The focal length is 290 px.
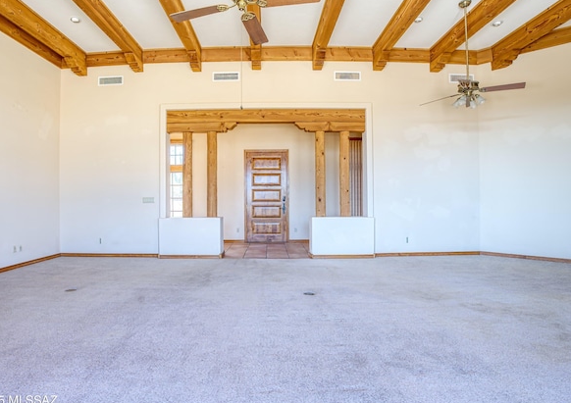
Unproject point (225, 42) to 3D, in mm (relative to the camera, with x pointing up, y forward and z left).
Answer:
(2940, 5394, 1119)

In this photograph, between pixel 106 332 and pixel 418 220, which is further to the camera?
pixel 418 220

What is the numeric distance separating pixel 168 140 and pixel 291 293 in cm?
413

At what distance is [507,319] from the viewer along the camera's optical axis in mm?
2718

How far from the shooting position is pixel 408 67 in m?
5.86

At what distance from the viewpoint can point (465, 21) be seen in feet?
14.9

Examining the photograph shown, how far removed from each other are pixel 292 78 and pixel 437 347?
5055 mm

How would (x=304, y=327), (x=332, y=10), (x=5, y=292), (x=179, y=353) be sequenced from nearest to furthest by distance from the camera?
(x=179, y=353) → (x=304, y=327) → (x=5, y=292) → (x=332, y=10)

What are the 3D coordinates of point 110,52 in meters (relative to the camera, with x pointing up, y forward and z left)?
(2.89, 5.61, 3.39)

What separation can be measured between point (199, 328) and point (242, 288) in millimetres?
1201

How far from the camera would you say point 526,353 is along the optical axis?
6.97 feet

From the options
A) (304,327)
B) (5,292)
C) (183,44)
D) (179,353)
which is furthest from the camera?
(183,44)

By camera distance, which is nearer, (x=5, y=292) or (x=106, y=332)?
(x=106, y=332)

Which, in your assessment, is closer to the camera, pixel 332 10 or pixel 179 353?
pixel 179 353

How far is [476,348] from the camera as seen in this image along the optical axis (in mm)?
2192

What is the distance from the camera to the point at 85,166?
570 cm

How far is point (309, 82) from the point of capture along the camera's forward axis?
18.9ft

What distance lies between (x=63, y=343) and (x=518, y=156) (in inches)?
281

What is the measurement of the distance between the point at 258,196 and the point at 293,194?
912mm

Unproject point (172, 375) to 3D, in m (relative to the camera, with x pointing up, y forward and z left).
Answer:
(-1.08, 1.83, 0.71)

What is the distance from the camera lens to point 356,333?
2432 millimetres

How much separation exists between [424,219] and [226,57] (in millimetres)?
4984

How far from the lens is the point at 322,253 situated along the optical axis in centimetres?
560
